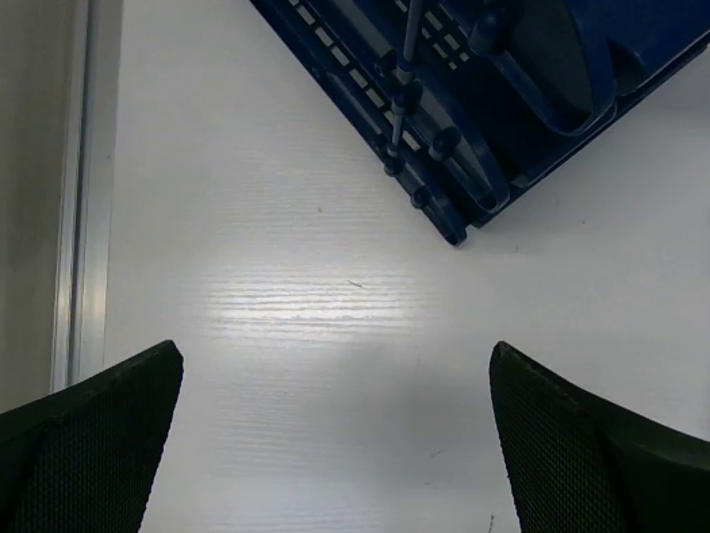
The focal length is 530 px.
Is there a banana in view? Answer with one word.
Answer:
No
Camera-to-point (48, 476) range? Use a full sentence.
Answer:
Seen from the camera, point (48, 476) lies at a depth of 83 millimeters.
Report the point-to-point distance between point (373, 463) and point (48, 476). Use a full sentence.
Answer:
The direct distance between point (373, 463) and point (48, 476) works out to 296 millimeters.
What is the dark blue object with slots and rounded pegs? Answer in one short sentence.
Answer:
It looks like a plastic rack.
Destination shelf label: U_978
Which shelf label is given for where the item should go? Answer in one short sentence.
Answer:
The item should go to the shelf labelled U_978.
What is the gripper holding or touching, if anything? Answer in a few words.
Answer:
Nothing, it is empty
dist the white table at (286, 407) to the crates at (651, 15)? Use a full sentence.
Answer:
As the crow flies, the white table at (286, 407) to the crates at (651, 15) is 299 millimeters.
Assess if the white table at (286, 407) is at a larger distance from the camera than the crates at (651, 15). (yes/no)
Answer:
Yes.
